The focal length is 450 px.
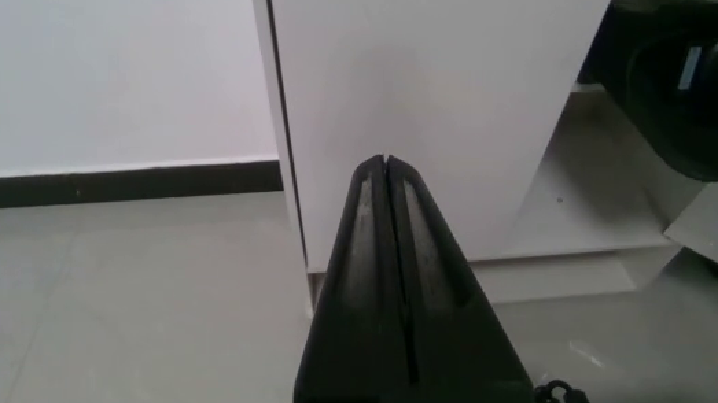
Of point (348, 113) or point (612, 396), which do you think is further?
point (612, 396)

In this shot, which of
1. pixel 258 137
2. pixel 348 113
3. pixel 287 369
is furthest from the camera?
pixel 258 137

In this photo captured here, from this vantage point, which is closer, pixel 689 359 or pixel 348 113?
pixel 348 113

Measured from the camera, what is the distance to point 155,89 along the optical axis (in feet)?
2.197

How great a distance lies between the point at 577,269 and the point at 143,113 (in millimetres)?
753

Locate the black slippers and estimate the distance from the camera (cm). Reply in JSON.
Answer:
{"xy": [699, 89], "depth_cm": 39.1}

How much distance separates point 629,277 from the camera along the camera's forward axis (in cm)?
75.3

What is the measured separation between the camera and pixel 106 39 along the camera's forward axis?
608 mm

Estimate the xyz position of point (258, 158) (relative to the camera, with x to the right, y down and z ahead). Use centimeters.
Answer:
(-17.9, -7.7, 78.5)

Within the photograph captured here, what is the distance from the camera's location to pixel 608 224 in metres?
0.646

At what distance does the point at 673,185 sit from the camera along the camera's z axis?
630mm

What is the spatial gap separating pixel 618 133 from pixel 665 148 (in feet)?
1.269

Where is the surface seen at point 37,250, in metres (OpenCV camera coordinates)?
(-0.555, 0.084, 0.751)

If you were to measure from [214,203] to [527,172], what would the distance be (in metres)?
0.558

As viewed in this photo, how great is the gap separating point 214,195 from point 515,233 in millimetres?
526

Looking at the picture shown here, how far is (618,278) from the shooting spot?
2.465ft

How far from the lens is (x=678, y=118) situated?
0.394 m

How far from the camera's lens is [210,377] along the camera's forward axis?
63.9cm
